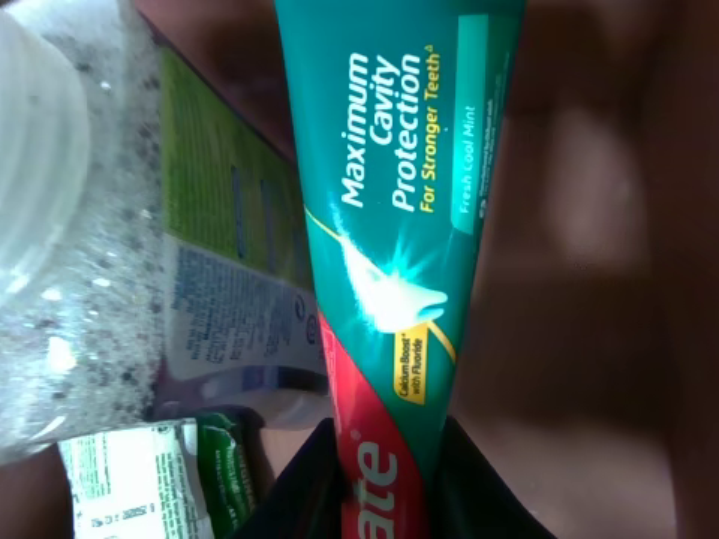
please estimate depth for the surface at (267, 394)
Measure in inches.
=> About 4.2 inches
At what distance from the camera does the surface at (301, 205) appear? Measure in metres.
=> About 0.124 metres
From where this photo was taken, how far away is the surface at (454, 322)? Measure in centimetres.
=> About 6.3 centimetres
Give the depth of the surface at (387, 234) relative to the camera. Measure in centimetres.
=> About 6.1 centimetres
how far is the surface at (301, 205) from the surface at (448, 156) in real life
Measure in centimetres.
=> About 6.9 centimetres
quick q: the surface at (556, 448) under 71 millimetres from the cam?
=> No
